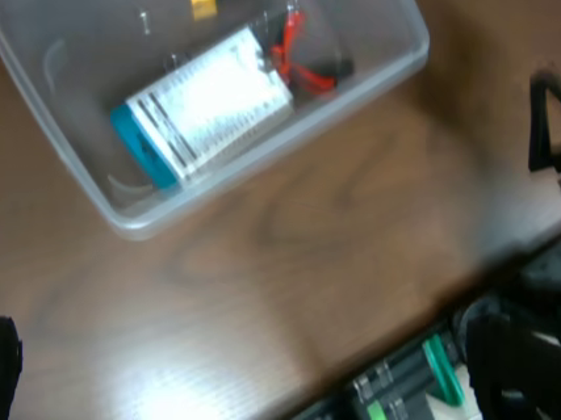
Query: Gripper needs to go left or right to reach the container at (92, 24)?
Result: Left
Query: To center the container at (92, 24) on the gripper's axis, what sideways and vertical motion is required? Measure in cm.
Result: Left 15.2cm and up 3.4cm
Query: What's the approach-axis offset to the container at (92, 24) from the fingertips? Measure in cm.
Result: Roughly 34.0cm
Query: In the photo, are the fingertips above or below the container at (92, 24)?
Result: Below
